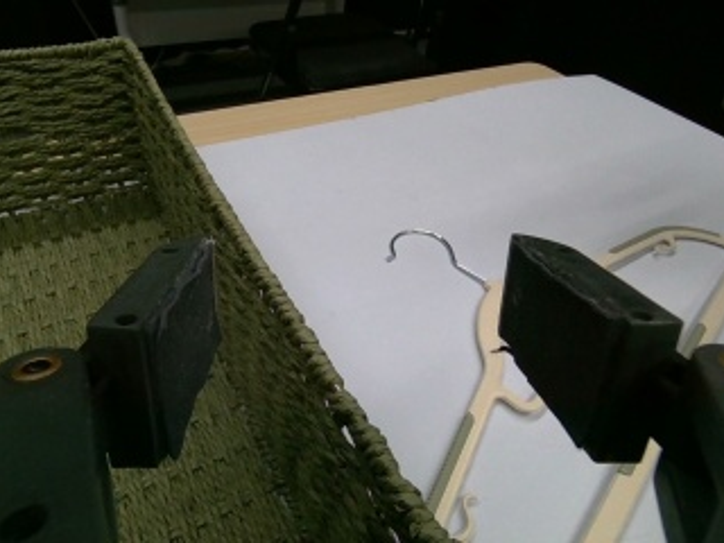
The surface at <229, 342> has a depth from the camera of 24.7 cm.
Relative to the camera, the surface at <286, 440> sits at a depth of 20.3 cm.
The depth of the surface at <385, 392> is 28.5 cm.
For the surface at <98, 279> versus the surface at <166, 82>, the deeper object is the surface at <166, 82>.
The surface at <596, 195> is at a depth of 47.1 cm.
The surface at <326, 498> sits 17.7 cm from the camera.
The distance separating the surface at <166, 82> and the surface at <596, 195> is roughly 172.9 cm.
